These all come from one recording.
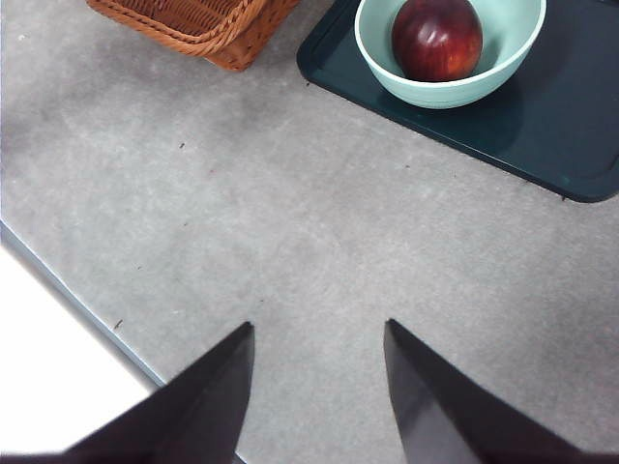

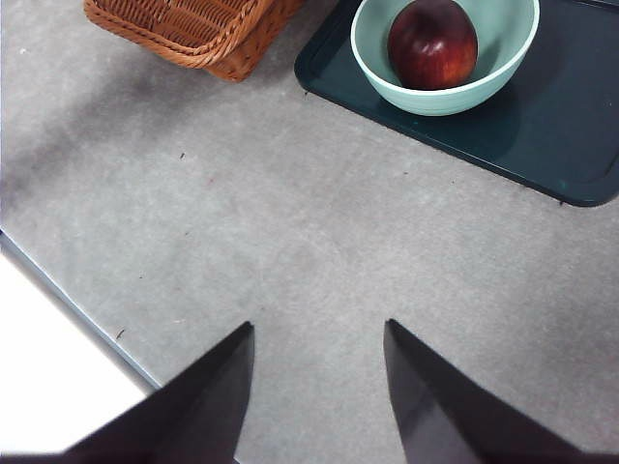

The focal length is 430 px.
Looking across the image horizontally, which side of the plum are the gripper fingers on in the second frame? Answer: Left
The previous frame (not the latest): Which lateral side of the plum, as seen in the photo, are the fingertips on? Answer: Left
